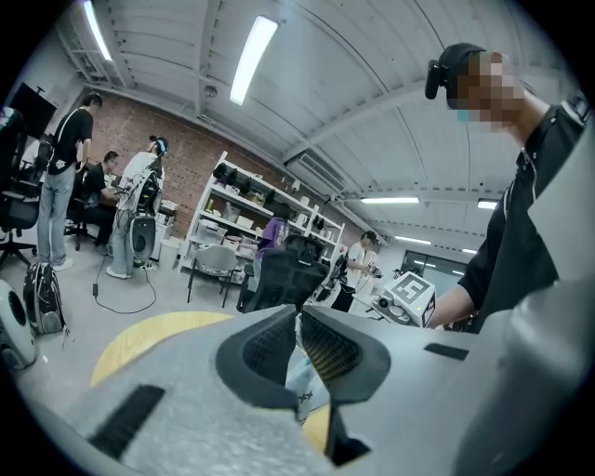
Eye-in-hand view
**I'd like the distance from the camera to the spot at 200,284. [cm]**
183 cm.

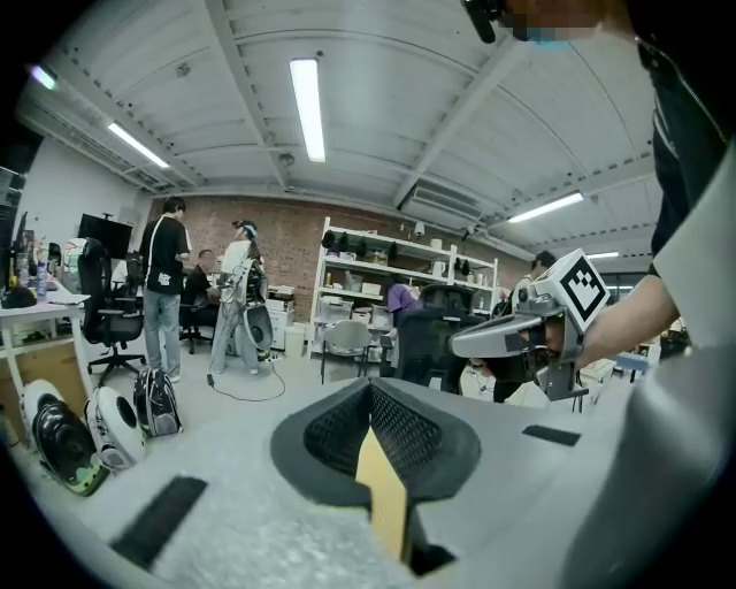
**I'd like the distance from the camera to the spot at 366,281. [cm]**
296 cm.

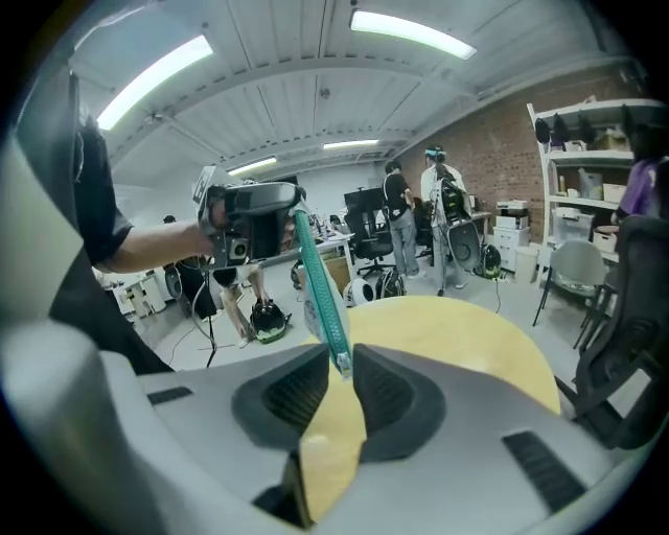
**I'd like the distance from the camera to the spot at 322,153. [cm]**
364 cm.

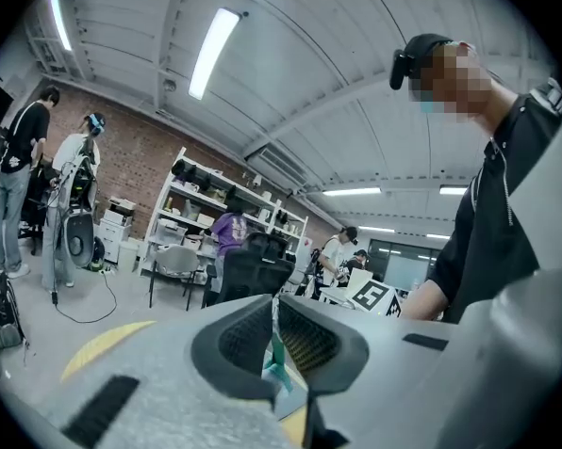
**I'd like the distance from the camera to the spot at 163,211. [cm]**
171 cm.

